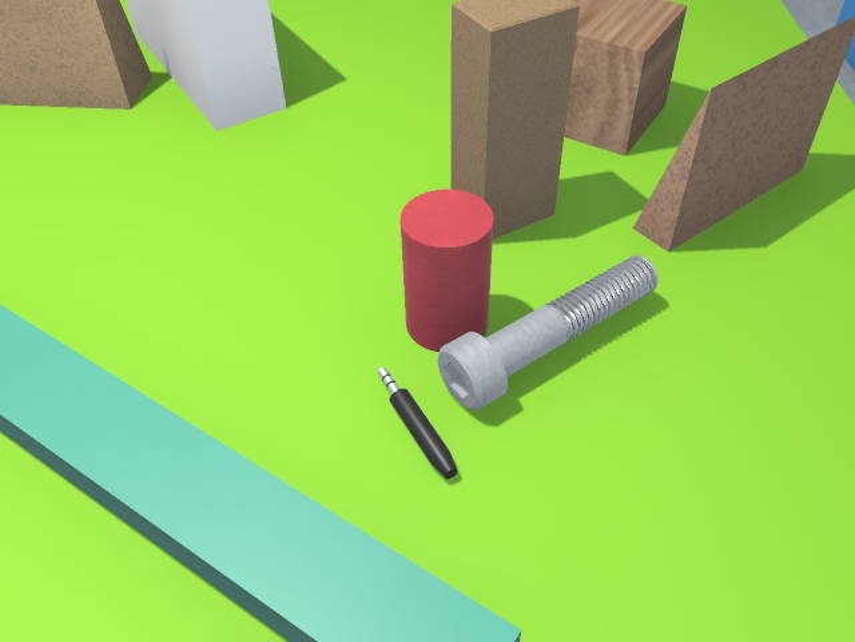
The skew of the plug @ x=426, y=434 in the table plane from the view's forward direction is 28°.
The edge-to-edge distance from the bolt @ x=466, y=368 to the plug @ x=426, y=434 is 13 mm.
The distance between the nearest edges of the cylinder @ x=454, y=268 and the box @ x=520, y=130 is 32 mm.
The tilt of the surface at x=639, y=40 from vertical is 90°.
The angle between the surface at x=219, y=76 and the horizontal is 90°.
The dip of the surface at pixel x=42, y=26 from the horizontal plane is 90°.
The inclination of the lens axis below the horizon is 46°.
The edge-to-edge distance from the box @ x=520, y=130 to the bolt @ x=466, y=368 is 51 mm.
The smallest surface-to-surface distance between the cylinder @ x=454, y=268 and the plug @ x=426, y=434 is 19 mm.
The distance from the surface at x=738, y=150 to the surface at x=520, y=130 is 90 mm.
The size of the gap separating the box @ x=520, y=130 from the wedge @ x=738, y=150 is 34 mm.
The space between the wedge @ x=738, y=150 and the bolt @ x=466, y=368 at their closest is 30 mm.
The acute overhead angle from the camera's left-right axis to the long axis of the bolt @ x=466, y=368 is 36°.
